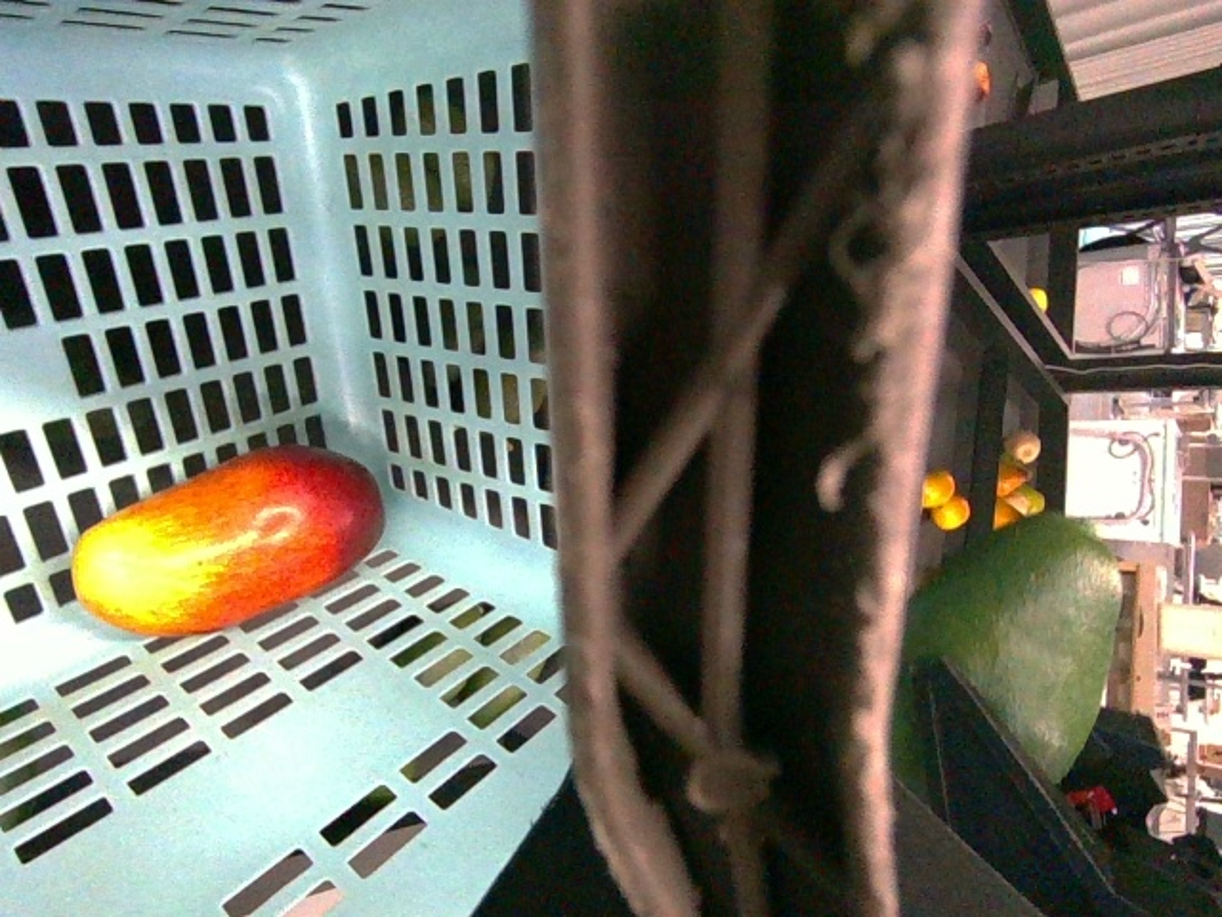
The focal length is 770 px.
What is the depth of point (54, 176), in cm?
24.0
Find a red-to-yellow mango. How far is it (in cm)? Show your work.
Pixel: (224, 539)
Edge pixels: (199, 475), (257, 614)
Apparent span = sqrt((257 - 199)**2 + (614 - 475)**2) = 151 px
Physical span ~ 5.7 cm
Depth = focal length * physical span / apparent span = 770 * 5.7 / 151 = 29.1 cm
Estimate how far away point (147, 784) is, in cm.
23.6
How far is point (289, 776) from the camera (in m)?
0.240
